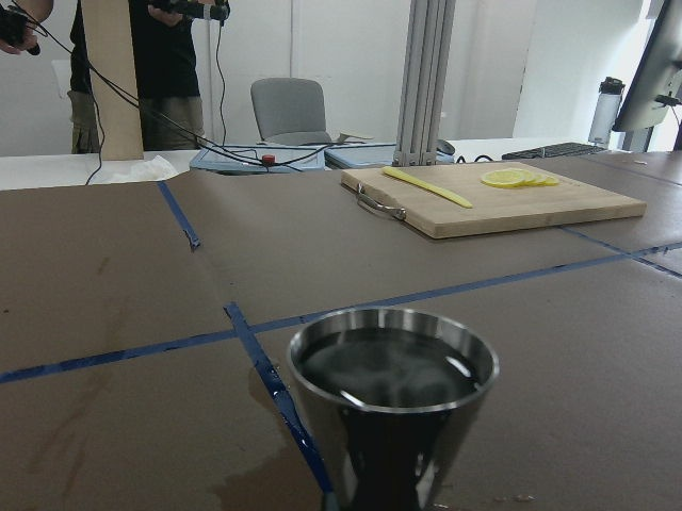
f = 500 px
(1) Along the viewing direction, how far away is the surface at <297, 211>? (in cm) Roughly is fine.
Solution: 58 centimetres
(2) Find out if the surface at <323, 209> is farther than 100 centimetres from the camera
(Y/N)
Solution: N
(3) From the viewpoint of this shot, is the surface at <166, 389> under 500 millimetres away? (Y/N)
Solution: Y
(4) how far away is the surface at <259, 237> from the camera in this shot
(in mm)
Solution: 496 millimetres
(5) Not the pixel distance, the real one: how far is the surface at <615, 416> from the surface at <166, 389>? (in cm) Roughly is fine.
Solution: 25 centimetres
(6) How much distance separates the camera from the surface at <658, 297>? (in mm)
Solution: 422 millimetres
